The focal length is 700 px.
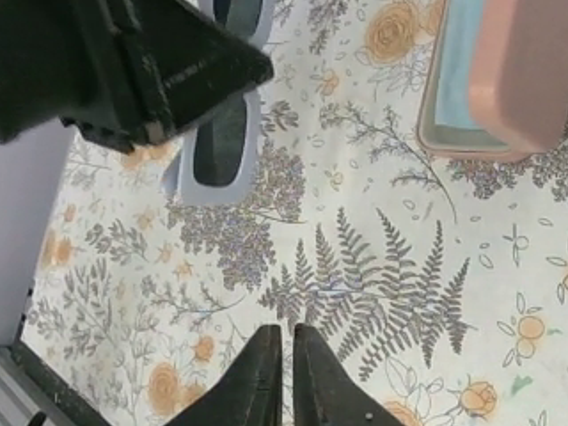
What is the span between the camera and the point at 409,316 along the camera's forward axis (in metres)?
0.376

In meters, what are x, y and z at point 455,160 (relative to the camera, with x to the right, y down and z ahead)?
(0.092, -0.028, 0.374)

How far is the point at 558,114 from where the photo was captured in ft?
1.007

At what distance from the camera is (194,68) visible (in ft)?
1.055

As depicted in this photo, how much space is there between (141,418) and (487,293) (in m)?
0.310

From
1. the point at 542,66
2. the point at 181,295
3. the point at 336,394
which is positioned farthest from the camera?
the point at 181,295

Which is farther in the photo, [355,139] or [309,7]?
[309,7]

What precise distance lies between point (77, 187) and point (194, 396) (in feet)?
2.022

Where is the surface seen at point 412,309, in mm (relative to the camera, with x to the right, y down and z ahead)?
(70, 53, 375)

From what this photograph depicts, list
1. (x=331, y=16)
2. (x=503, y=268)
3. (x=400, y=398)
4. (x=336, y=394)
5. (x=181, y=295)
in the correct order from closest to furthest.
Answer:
(x=336, y=394), (x=503, y=268), (x=400, y=398), (x=331, y=16), (x=181, y=295)

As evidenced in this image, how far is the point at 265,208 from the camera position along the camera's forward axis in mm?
477

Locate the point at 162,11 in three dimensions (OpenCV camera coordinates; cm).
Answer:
(-5.2, -8.6, 30.5)

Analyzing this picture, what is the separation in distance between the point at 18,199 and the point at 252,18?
510mm

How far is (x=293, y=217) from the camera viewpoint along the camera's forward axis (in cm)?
45.5

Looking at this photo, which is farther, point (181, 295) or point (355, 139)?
point (181, 295)

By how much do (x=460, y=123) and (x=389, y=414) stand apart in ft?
0.962

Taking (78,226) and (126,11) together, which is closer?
(126,11)

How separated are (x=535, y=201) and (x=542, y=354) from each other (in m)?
0.074

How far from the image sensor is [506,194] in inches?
13.73

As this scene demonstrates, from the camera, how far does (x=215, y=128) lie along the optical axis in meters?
0.372

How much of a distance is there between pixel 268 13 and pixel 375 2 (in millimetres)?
107

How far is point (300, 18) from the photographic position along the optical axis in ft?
1.604

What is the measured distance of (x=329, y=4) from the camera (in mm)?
470
